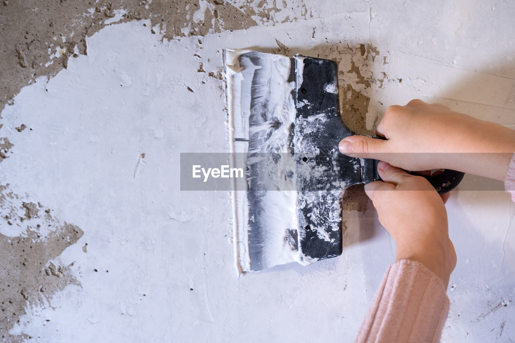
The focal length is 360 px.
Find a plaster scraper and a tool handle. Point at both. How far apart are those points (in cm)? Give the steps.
Plaster scraper: at (291, 158), depth ≈ 42.5 cm
Tool handle: at (436, 180), depth ≈ 40.4 cm
Difference across the image ≈ 16.4 cm
Depth difference = 42.5 − 40.4 = 2.1 cm
Straight-line distance = √(difference across the image² + depth difference²) = √(16.4² + 2.1²) = 16.5 cm
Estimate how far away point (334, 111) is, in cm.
41.4
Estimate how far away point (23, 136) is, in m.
0.44
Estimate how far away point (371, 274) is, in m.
0.48
